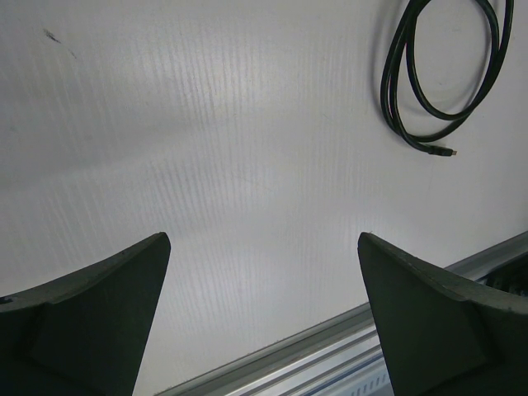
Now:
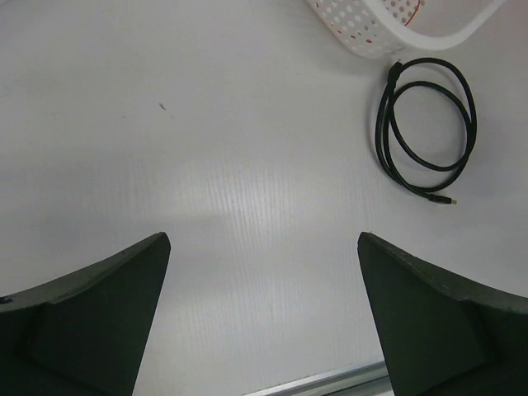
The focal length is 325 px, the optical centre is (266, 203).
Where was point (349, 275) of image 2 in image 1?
[327, 245]
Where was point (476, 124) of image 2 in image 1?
[505, 50]
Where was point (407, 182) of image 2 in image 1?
[408, 132]
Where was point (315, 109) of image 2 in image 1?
[305, 31]
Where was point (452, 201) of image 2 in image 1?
[453, 153]
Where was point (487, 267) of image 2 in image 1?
[464, 215]
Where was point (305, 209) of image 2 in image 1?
[283, 177]
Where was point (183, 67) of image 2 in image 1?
out of view
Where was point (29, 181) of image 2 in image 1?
out of view
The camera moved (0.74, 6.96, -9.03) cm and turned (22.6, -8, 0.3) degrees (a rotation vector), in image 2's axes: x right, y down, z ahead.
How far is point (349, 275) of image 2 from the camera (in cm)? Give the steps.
Same point in image 1: (327, 245)
Lens distortion: small
Without the rotation = (327, 245) rotated by (-22.6, 8, -0.3) degrees = (390, 395)
Shift in y = 395 − 275 = 120 px
Pixels from centre = 395 − 203 = 192 px
Depth = (focal length × move down − pixels from centre × move ahead) ÷ shift = (325 × 6.96 − 192 × (-9.03)) ÷ 120 = (2262 − (-1733.76)) ÷ 120 = 3995.76 ÷ 120 = 33.3 cm
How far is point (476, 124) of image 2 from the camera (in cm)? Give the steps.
Same point in image 1: (505, 50)
Lens distortion: small
Without the rotation = (505, 50) rotated by (-22.6, 8, -0.3) degrees = (552, 178)
Shift in x = 552 − 476 = 76 px
Pixels from centre = 552 − 266 = 286 px
Depth = (focal length × move right − pixels from centre × move ahead) ÷ shift = (325 × 0.74 − 286 × (-9.03)) ÷ 76 = (240.5 − (-2582.58)) ÷ 76 = 2823.08 ÷ 76 = 37.1 cm
